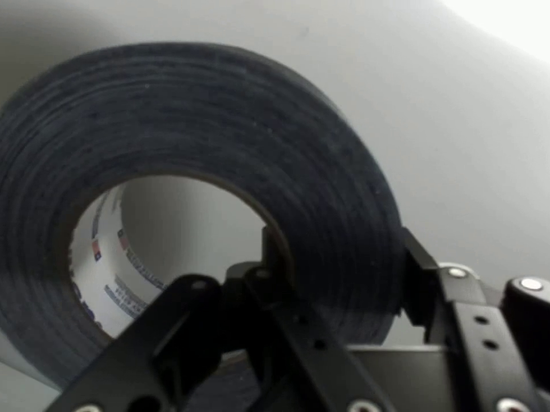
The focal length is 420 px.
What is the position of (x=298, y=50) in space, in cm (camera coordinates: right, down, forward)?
(1.1, -7.8, 21.1)

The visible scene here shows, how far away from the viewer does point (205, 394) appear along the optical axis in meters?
0.15

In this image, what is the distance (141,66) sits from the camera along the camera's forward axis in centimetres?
11.5

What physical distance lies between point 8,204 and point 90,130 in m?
0.04

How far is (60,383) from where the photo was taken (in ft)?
0.51

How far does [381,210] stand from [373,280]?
0.080ft

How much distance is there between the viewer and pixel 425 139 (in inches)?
9.14

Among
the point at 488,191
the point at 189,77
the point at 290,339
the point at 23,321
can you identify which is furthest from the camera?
the point at 488,191

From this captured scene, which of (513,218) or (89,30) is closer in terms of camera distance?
(89,30)

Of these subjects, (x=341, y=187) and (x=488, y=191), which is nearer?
(x=341, y=187)

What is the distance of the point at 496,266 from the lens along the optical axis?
10.25 inches

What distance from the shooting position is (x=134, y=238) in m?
0.23

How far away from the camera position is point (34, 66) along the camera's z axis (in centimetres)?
20.0

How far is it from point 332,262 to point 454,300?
39 mm

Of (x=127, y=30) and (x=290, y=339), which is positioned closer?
(x=290, y=339)

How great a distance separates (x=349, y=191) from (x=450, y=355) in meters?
0.05

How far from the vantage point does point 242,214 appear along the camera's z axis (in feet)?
0.77

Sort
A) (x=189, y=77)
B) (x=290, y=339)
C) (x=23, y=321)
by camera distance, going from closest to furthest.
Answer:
(x=290, y=339)
(x=189, y=77)
(x=23, y=321)

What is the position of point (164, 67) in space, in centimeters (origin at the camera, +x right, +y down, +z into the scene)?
(-3.1, -3.9, 11.5)

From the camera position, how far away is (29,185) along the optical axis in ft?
0.41

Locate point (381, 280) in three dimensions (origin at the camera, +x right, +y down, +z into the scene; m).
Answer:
(0.035, 0.025, 0.140)

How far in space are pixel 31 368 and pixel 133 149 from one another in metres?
0.18

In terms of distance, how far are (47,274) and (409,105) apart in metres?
0.19
